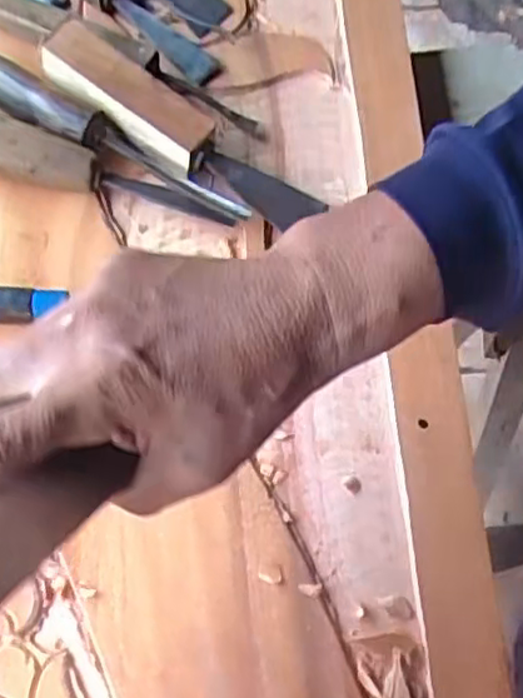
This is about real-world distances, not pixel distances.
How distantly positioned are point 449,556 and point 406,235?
0.756ft

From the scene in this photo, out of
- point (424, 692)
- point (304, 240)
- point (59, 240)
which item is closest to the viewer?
point (304, 240)

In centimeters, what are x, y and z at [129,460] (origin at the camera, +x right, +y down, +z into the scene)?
(-5.1, 4.3, 28.8)

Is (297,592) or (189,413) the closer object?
(189,413)

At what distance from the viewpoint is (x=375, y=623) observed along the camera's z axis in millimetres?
415

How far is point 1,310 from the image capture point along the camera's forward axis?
470mm

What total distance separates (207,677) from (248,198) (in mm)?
305

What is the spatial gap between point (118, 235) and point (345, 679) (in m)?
0.314

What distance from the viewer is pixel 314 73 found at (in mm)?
577

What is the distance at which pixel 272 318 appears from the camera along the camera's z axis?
0.918ft

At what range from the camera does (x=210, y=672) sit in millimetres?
395

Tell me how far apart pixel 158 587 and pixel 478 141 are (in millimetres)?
279

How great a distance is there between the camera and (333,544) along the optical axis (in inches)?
17.10

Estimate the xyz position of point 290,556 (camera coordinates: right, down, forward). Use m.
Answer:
(0.017, 0.119, 0.427)

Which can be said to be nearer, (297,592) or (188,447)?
(188,447)

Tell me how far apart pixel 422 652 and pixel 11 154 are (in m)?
0.396

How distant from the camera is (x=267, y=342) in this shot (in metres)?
0.277

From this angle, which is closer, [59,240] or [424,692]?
[424,692]

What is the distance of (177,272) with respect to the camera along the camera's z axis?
0.292 meters

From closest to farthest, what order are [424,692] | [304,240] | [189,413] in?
1. [189,413]
2. [304,240]
3. [424,692]

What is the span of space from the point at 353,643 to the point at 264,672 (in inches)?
2.04

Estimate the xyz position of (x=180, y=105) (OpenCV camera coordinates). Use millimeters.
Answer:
(-54, -159, 518)

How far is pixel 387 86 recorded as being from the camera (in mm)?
569
